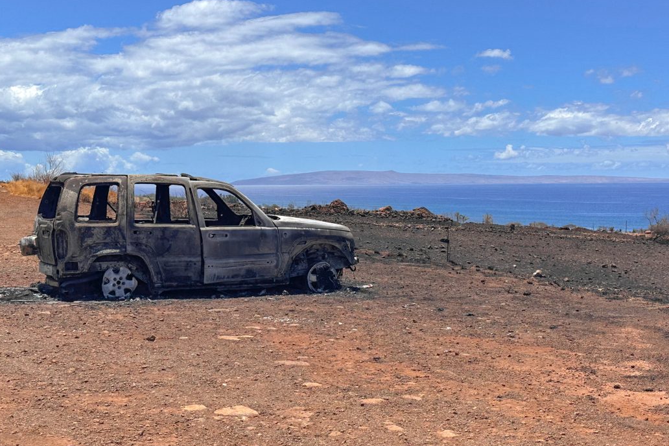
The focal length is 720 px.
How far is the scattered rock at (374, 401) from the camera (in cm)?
653.9
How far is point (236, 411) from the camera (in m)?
6.018
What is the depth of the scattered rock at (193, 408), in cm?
605.5
